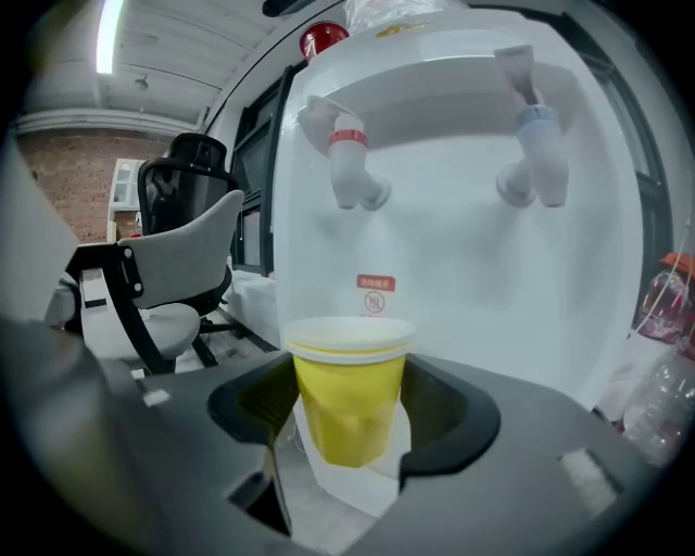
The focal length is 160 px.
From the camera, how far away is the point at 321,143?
140 millimetres

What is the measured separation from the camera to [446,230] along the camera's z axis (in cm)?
10.8

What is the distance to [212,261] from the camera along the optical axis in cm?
31.7

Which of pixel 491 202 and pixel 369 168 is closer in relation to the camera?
pixel 491 202

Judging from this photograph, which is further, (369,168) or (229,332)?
(229,332)

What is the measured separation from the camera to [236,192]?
1.153ft

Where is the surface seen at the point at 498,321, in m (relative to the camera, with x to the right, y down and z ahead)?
(0.108, 0.035, 0.092)

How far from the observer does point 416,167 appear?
0.363ft

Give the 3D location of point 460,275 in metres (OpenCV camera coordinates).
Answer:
(0.081, 0.001, 0.106)

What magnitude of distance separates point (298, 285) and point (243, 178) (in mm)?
2248

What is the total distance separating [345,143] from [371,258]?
89 millimetres

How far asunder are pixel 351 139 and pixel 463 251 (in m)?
0.106

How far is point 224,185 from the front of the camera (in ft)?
2.087

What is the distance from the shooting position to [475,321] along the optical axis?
0.101m

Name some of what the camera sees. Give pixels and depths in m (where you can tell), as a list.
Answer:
- cup (348, 391)
- white water dispenser (456, 238)
- red tap (350, 167): 0.089 m
- blue tap (534, 163)

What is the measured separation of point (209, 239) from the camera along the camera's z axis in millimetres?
289

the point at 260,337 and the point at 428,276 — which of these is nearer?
the point at 428,276

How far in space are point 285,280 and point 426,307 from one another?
132 mm
